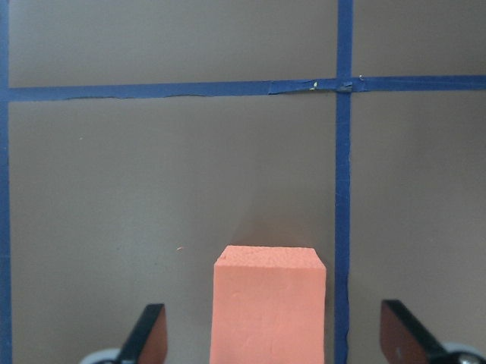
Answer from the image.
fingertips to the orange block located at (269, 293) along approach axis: 2.3 cm.
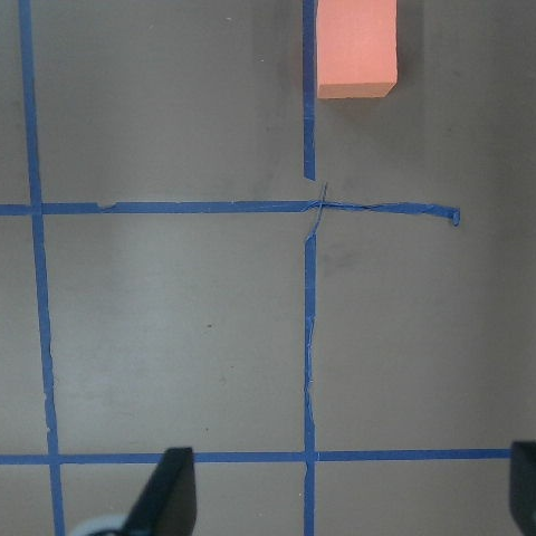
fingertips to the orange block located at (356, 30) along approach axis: 25.7 cm.
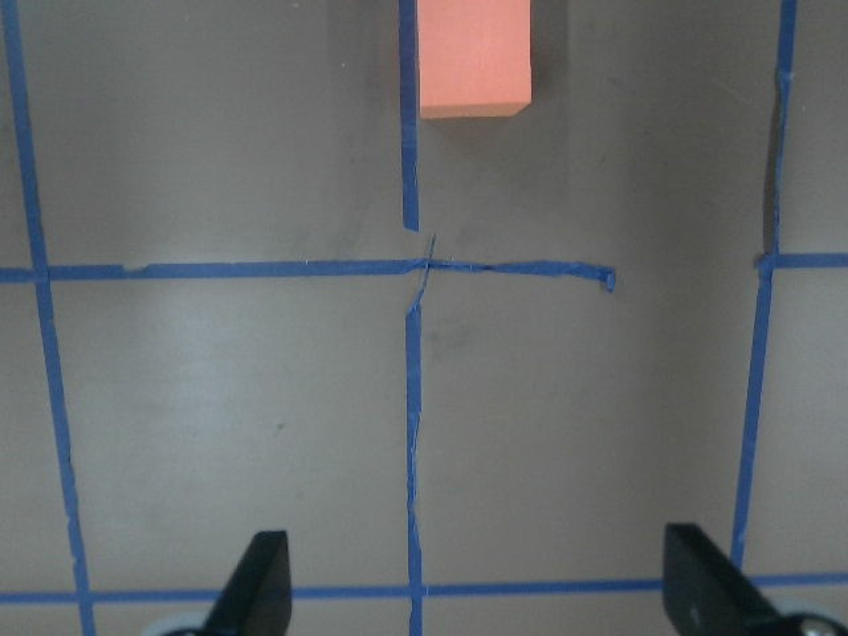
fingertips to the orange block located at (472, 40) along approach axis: 18.6 cm.
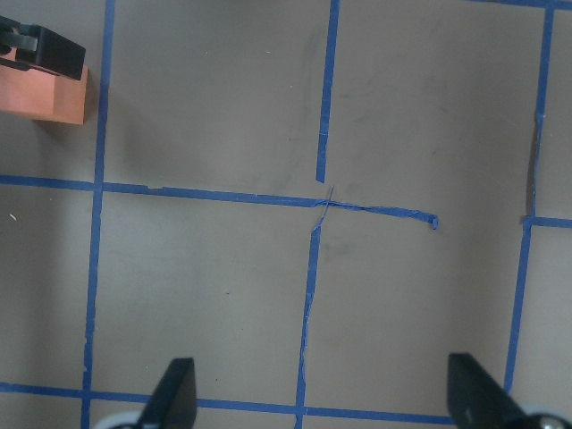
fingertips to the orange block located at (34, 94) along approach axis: 24.8 cm.
